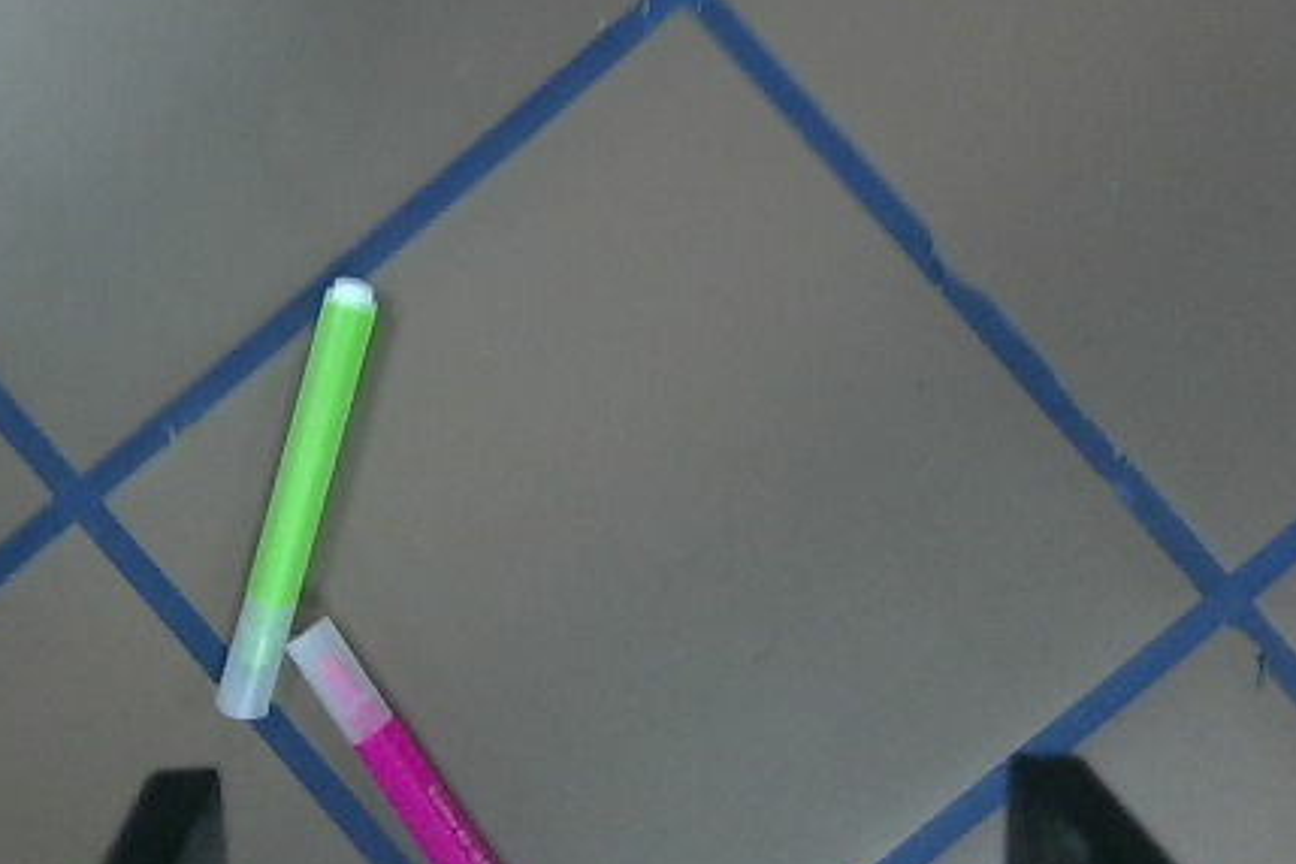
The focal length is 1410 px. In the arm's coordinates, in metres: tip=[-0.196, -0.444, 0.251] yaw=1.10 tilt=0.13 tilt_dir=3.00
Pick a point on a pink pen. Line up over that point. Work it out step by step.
Pink pen: at (427, 808)
Where the gripper would land: (587, 509)
Gap right in the picture ≈ -0.049 m
Gap up in the picture ≈ -0.087 m
Picture right, in the arm's axes = (cos(yaw), sin(yaw)) = (cos(1.10), sin(1.10)) = (0.454, 0.891)
Picture up, in the arm's axes = (-sin(yaw), cos(yaw)) = (-0.891, 0.454)
Move = gap right * picture right + gap up * picture up = -0.049 * (0.454, 0.891) + (-0.087) * (-0.891, 0.454) = (0.055, -0.083) m
New position = tip + move = (-0.196, -0.444) + (0.055, -0.083) = (-0.141, -0.527) m
Distance to move = sqrt(0.055^2 + (-0.083)^2) = 0.100 m
Lined up before the move (within 0.02 m)? 0.100 >= 0.02, so no
